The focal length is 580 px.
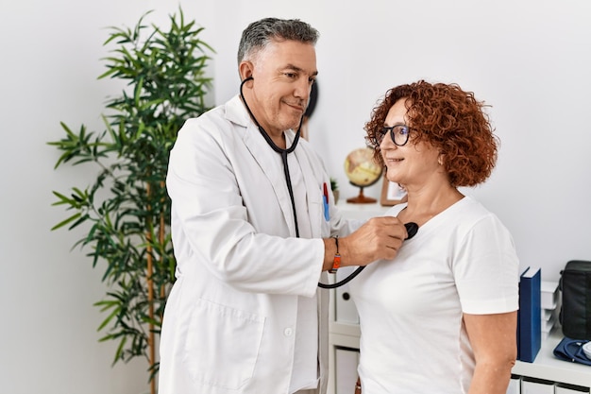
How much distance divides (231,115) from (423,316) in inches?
28.1

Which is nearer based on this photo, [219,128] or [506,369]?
[506,369]

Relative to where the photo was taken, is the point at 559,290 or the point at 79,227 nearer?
the point at 559,290

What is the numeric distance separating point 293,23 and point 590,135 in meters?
1.18

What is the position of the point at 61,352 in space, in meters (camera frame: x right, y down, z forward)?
(-0.98, 0.65, 2.45)

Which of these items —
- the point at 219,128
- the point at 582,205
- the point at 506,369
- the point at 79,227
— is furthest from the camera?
the point at 79,227

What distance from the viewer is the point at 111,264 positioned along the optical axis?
2389mm

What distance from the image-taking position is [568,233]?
210 centimetres

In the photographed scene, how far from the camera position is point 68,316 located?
2473 millimetres

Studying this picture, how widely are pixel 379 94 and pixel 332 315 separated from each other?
37.8 inches

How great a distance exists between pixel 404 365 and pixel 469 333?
0.18 meters

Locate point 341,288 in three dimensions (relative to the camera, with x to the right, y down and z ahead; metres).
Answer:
(0.17, 0.34, 2.17)

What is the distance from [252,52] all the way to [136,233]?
131 centimetres

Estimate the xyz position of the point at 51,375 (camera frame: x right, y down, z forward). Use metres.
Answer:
(-1.00, 0.73, 2.40)

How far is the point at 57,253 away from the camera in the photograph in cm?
240

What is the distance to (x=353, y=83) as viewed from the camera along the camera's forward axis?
2.54m

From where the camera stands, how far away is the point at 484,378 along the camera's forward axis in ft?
4.06

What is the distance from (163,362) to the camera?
5.01 ft

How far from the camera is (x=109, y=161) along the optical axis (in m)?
2.63

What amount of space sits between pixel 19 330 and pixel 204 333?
1175 mm

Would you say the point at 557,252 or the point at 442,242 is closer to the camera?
the point at 442,242

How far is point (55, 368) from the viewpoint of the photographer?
2.42 meters

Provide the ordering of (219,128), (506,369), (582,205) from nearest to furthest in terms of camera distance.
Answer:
(506,369), (219,128), (582,205)
